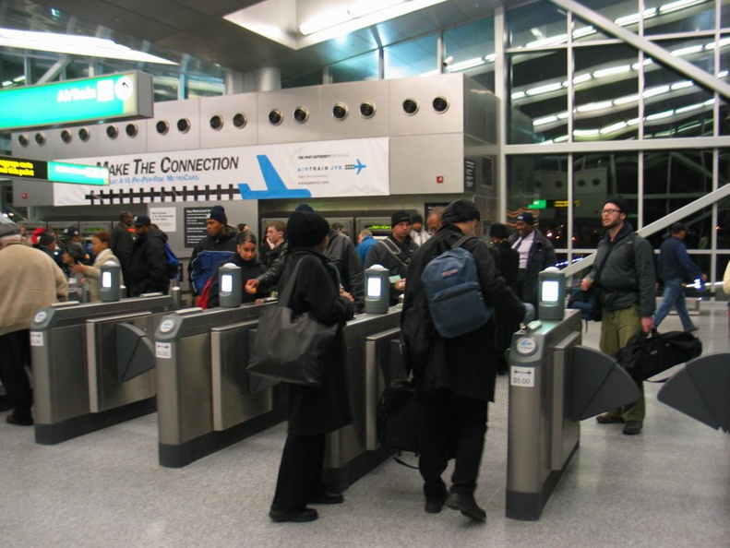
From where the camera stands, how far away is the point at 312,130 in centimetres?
1194

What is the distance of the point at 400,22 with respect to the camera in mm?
12227

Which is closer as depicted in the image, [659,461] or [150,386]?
[659,461]

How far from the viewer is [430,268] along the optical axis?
10.6 feet

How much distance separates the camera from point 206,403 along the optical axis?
448 cm

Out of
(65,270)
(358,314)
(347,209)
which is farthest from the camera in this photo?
(347,209)

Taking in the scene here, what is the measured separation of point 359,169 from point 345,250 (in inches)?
243

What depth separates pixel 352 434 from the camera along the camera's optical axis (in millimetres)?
4004

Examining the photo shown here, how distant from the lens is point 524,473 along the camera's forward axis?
3.38 meters

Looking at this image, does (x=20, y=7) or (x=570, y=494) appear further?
(x=20, y=7)

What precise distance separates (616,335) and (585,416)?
115 cm

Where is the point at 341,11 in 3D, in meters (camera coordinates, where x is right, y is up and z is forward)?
(-0.41, 4.53, 11.95)

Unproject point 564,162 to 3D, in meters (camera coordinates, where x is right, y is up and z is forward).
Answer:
(3.74, 2.08, 12.97)

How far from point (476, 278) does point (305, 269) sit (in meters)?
0.81

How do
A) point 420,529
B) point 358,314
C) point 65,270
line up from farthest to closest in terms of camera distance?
1. point 65,270
2. point 358,314
3. point 420,529

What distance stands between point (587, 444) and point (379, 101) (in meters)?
7.93

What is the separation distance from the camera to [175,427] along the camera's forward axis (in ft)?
13.9

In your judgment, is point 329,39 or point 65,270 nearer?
point 65,270

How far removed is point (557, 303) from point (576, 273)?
920 centimetres

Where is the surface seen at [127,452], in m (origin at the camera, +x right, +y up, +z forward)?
(-1.57, -1.18, 4.58)

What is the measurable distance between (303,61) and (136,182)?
4.02m

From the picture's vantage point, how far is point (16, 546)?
317 cm

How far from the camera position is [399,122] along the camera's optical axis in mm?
11273
